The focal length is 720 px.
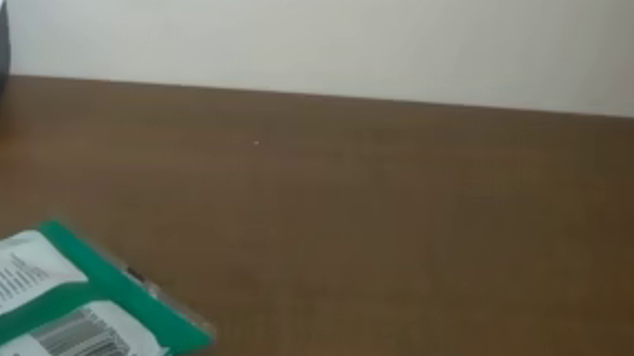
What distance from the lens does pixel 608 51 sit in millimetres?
623

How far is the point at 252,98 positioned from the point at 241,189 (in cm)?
15.2

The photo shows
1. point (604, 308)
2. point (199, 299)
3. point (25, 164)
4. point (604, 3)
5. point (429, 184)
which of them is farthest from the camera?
point (604, 3)

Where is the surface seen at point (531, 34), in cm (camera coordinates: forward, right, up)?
(61.2, 17.5, 11.9)

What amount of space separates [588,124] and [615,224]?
0.534 feet

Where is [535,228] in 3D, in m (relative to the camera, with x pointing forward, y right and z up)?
(0.477, 0.139, -0.033)

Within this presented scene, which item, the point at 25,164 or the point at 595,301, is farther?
the point at 25,164

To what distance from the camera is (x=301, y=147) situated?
1.782ft

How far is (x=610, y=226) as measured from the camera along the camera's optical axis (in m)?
0.491

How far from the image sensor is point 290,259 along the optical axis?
0.417 m

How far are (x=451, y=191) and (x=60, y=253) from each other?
10.61 inches

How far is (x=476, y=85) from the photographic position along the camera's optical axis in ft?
2.081

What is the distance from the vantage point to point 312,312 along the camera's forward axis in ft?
1.245

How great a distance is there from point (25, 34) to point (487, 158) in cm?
39.6

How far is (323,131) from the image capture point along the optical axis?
0.570 meters

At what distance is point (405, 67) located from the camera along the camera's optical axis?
2.045 feet

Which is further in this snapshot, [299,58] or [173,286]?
[299,58]

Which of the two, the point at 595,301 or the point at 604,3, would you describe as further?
the point at 604,3

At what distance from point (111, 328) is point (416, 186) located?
0.837 feet

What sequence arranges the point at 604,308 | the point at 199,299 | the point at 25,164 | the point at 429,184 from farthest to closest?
the point at 429,184 > the point at 25,164 > the point at 604,308 > the point at 199,299

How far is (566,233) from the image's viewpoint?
47.9 cm

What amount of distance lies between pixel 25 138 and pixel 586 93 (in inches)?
18.36

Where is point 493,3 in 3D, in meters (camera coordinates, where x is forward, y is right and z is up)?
(0.598, 0.142, 0.142)
